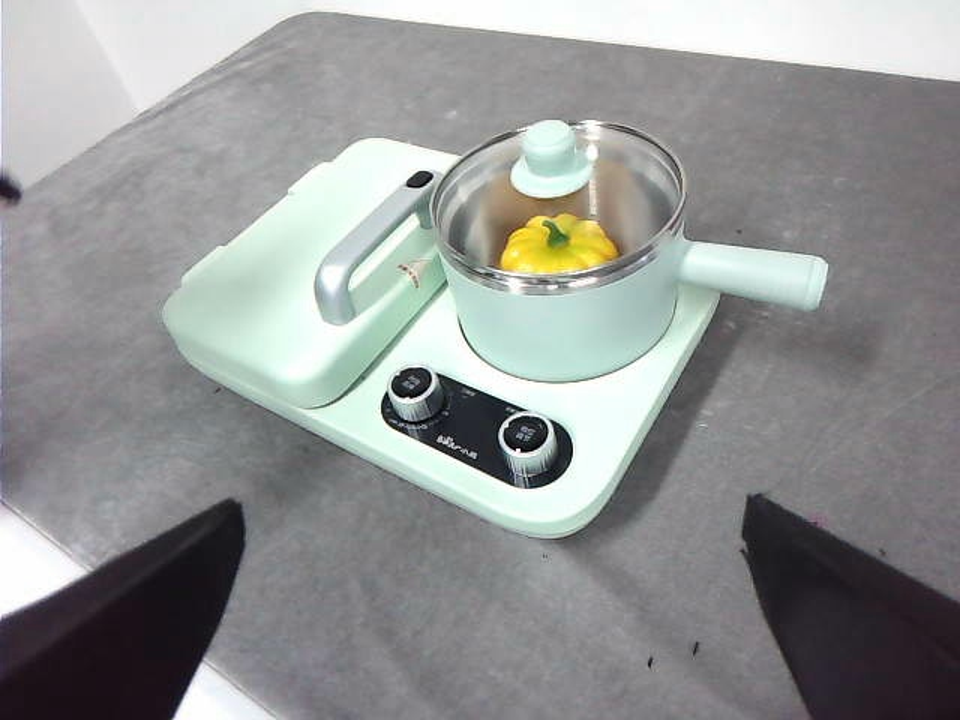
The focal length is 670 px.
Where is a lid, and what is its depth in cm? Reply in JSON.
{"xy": [558, 186], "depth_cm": 40.0}
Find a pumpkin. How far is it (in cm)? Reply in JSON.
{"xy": [558, 245], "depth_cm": 44.3}
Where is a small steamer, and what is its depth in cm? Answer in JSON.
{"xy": [563, 321], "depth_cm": 39.5}
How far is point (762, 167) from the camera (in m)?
0.641
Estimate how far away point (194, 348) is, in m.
0.489
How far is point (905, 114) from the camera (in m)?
0.659
